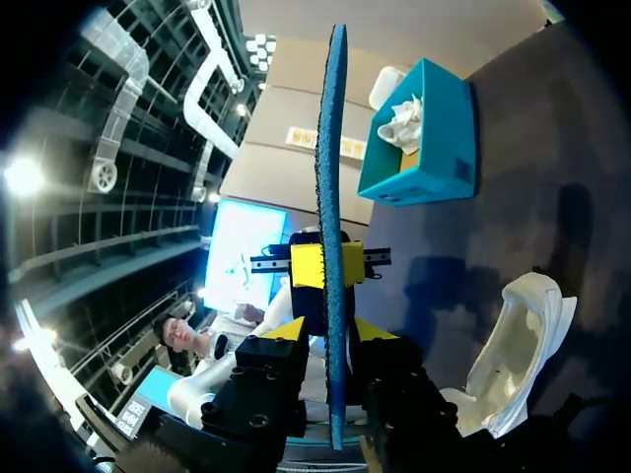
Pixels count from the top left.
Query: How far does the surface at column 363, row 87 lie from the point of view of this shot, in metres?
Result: 1.764 m
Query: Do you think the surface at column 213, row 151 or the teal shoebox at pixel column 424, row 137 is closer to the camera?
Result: the teal shoebox at pixel column 424, row 137
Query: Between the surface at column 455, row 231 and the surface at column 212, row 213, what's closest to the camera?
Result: the surface at column 455, row 231
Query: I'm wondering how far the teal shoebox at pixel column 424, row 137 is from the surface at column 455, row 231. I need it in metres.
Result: 0.198 m
